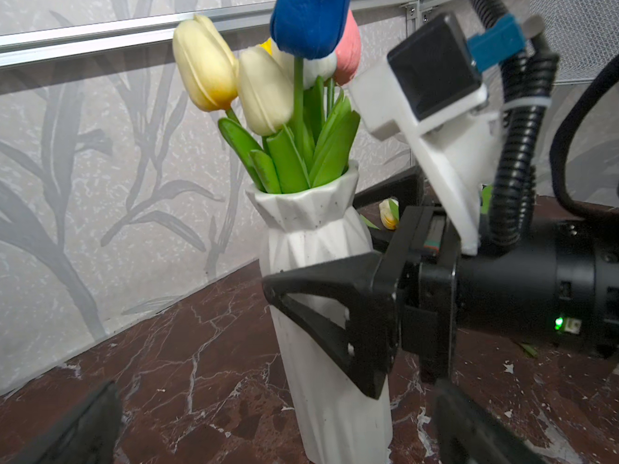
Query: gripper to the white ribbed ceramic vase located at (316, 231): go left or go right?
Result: Right.
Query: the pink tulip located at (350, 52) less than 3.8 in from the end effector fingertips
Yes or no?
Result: No.
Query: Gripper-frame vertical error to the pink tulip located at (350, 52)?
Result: 0.088 m up.
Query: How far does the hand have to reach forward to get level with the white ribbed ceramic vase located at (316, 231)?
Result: ~0.103 m.
